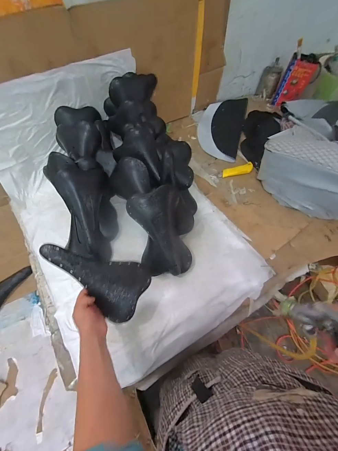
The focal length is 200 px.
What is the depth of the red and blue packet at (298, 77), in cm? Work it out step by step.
Opposite edges: (303, 55), (279, 106)
Real size ~ 27.2 cm
Size in pixels = sqrt((303 - 279)**2 + (106 - 55)**2) = 56 px
Distance = focal length * real size / size in pixels = 200 * 27.2 / 56 = 97.1 cm
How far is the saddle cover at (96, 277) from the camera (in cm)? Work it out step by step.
Opposite edges: (45, 244), (126, 322)
Real size ~ 26.6 cm
Size in pixels = sqrt((126 - 45)**2 + (322 - 244)**2) = 112 px
Distance = focal length * real size / size in pixels = 200 * 26.6 / 112 = 47.5 cm
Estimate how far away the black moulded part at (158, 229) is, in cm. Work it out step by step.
Opposite edges: (161, 185), (161, 274)
Real size ~ 26.6 cm
Size in pixels = 274 - 185 = 89 px
Distance = focal length * real size / size in pixels = 200 * 26.6 / 89 = 59.8 cm
